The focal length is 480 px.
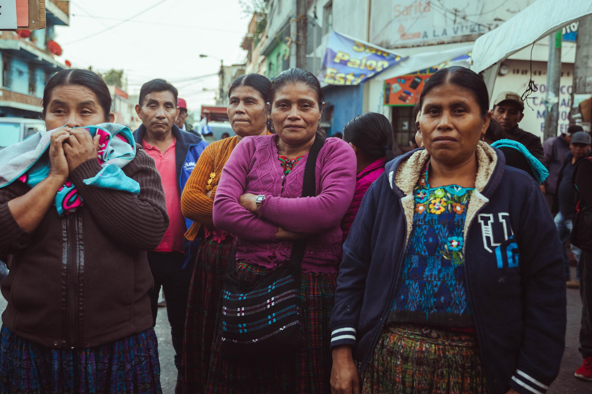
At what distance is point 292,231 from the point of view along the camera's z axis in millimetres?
2116

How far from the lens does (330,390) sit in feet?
7.20

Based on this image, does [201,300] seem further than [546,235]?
Yes

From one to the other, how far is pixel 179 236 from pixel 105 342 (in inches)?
55.9

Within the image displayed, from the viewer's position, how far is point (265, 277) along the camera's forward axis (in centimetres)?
212

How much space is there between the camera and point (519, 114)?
378 centimetres

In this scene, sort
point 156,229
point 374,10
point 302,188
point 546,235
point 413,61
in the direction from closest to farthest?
point 546,235
point 156,229
point 302,188
point 413,61
point 374,10

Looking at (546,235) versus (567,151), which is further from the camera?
(567,151)

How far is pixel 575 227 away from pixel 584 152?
3.21m

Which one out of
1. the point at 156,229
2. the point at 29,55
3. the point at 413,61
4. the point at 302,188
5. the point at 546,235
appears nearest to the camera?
the point at 546,235

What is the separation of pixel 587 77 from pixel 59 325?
7.16m

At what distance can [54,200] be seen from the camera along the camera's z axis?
1755 millimetres

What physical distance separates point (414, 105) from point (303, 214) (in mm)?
9710

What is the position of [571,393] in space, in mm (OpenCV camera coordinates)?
(2014, 1440, 3567)

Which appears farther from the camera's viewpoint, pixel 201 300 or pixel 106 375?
pixel 201 300

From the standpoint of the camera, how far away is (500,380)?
158 centimetres

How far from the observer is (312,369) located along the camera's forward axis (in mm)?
2156

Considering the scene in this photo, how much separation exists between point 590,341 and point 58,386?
3.75 metres

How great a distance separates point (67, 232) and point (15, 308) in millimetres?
354

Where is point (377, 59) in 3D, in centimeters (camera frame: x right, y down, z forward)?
(144, -244, 850)

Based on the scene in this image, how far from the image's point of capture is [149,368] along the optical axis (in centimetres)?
188

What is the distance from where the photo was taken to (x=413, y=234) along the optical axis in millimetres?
1695

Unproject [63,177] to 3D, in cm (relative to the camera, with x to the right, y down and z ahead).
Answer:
(-86, -7, 175)
